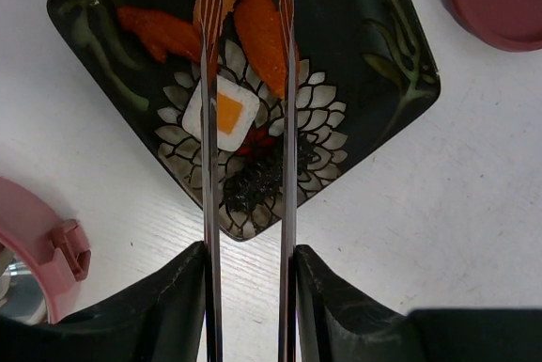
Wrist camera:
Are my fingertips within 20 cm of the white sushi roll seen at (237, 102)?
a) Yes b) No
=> a
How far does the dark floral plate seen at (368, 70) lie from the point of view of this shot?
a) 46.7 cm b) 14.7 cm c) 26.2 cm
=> c
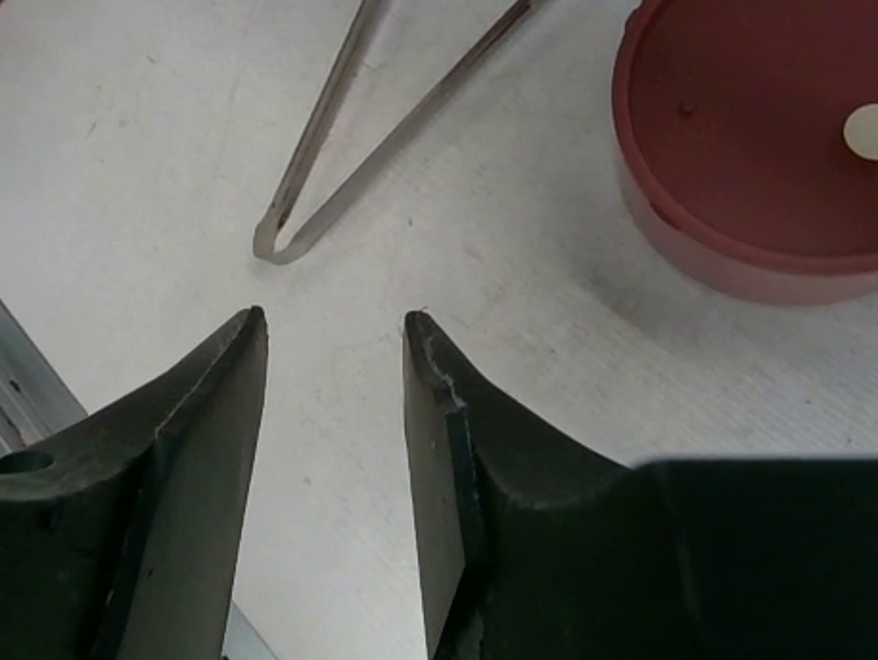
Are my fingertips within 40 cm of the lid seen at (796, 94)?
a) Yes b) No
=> a
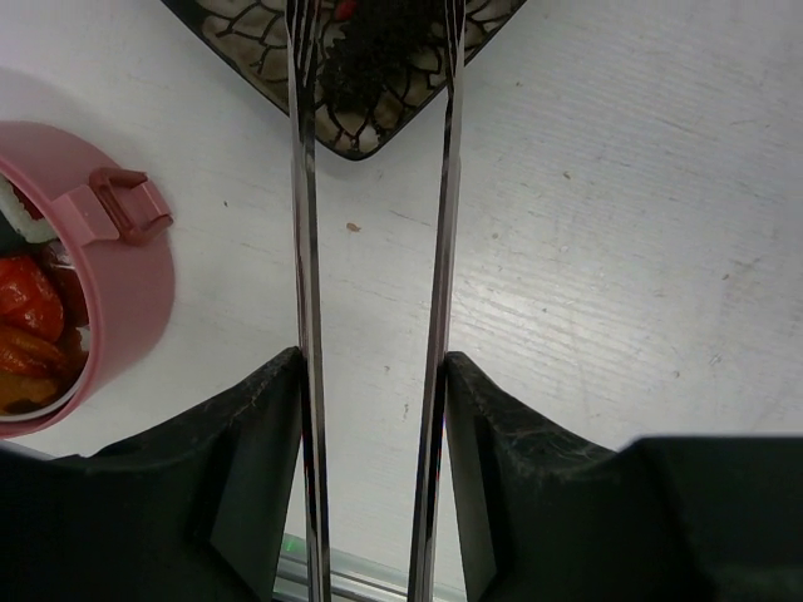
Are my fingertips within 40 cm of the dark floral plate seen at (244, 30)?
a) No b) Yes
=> b
